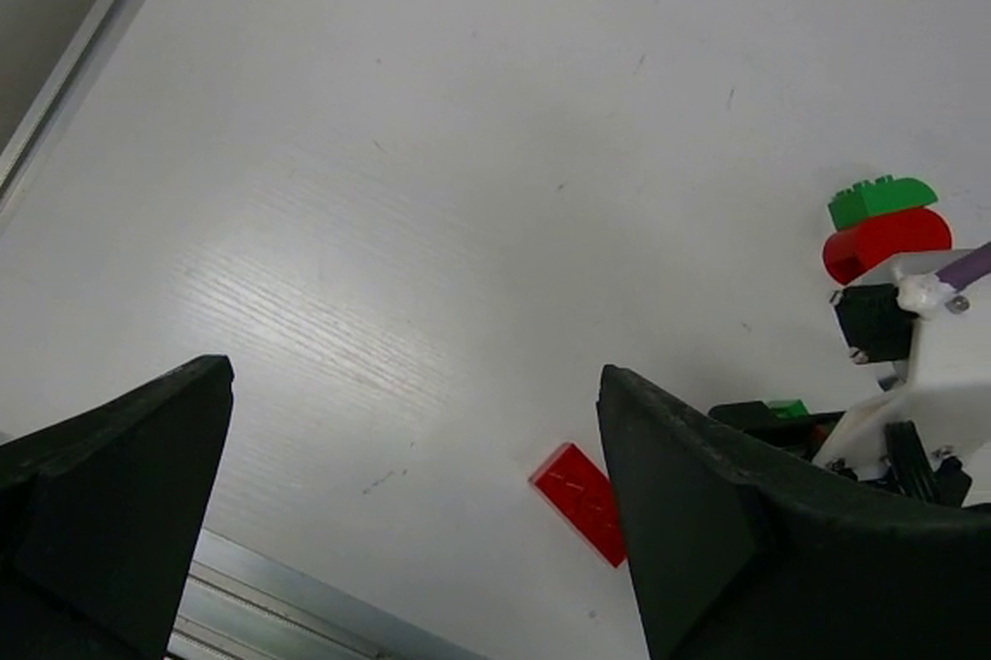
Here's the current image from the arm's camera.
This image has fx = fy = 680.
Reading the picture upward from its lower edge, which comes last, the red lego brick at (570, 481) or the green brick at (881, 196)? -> the green brick
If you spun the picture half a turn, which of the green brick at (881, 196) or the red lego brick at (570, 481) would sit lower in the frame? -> the green brick
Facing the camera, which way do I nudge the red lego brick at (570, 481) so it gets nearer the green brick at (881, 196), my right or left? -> left
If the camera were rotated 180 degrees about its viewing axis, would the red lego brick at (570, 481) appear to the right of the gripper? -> no
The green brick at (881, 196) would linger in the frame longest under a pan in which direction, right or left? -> right
